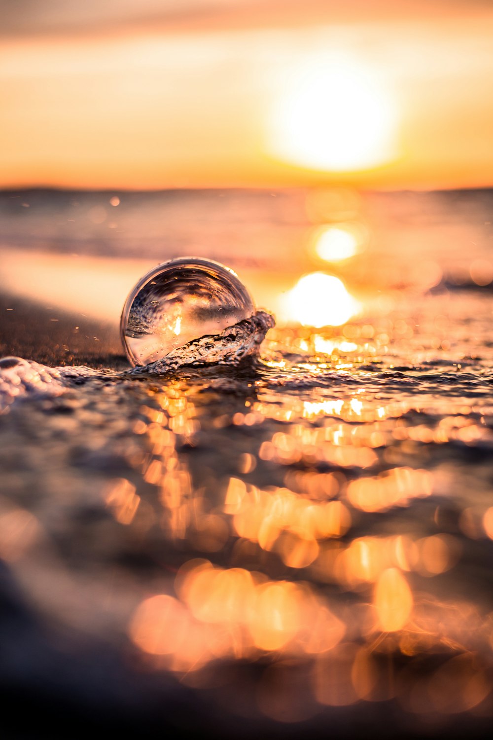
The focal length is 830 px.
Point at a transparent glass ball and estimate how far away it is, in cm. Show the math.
Position in the image: (181, 307)
Endpoints: (122, 335), (239, 280)
Size in the image = √((239 − 122)² + (335 − 280)²) = 129 px
Real size ≈ 7.6 cm
Depth = focal length × real size / size in the image = 830 × 7.6 / 129 = 48.9 cm
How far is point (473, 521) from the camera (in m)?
0.333
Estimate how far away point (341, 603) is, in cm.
30.5
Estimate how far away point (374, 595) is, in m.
0.307
